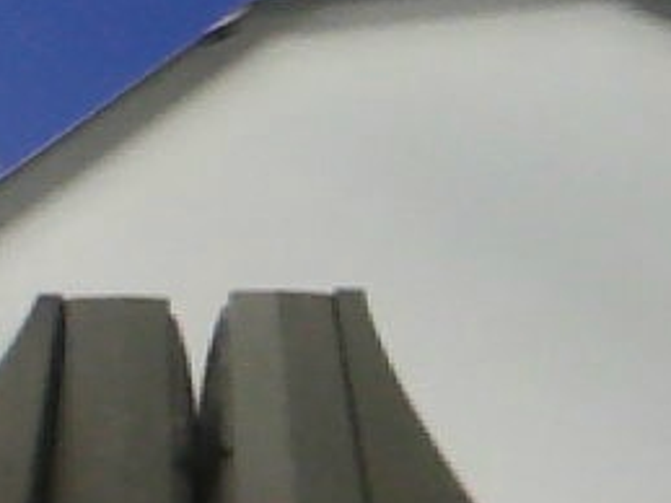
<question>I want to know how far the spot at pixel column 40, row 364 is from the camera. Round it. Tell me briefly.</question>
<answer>Its depth is about 11 centimetres.</answer>
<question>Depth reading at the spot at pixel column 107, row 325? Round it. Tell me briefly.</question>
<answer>The camera is 11 centimetres from the spot at pixel column 107, row 325.</answer>
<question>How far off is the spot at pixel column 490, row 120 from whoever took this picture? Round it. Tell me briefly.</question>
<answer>The camera is 136 centimetres from the spot at pixel column 490, row 120.</answer>
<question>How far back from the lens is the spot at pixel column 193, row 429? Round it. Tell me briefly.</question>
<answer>Somewhere near 10 centimetres.</answer>
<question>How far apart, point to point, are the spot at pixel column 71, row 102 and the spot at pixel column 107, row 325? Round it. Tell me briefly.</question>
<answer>Looks like 126 centimetres.</answer>
